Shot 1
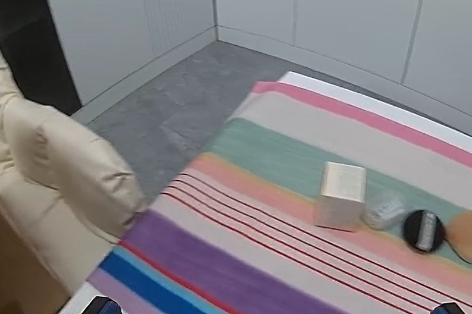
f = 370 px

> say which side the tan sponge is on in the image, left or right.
right
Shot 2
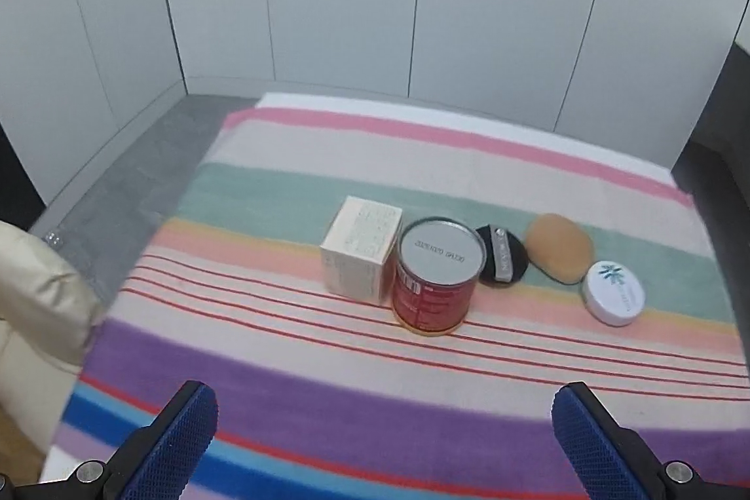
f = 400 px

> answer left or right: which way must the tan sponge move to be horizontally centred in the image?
left
